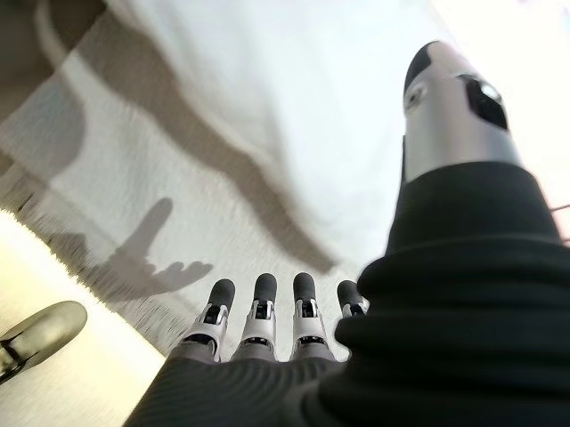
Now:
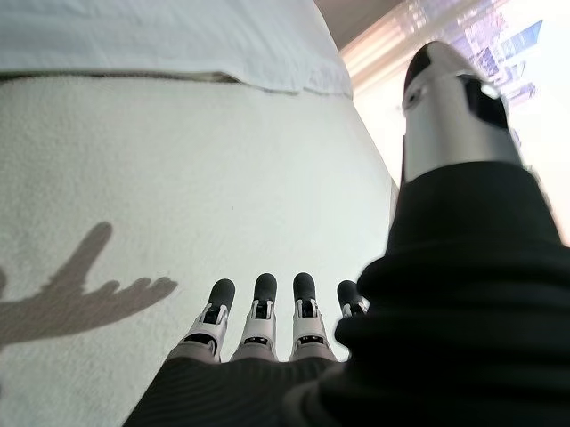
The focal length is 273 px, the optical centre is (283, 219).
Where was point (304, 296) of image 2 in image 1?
on the gripper
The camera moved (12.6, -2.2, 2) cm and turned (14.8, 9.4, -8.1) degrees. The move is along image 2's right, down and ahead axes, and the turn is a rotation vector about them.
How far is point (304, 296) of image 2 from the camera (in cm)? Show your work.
In image 1: it moves with the camera, so can't triangulate
Depth by eye ~ 14.7 cm
